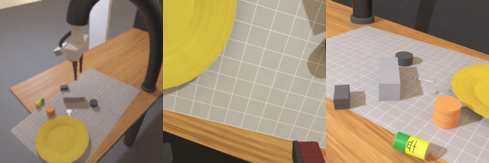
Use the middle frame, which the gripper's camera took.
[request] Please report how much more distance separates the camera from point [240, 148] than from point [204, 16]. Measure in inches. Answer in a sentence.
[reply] How much farther point [240, 148] is than point [204, 16] from the camera: 3.3 inches.
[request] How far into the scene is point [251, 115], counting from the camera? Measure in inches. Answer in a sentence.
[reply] Seen from the camera, point [251, 115] lies at a depth of 16.5 inches.
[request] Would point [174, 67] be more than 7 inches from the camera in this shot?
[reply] yes
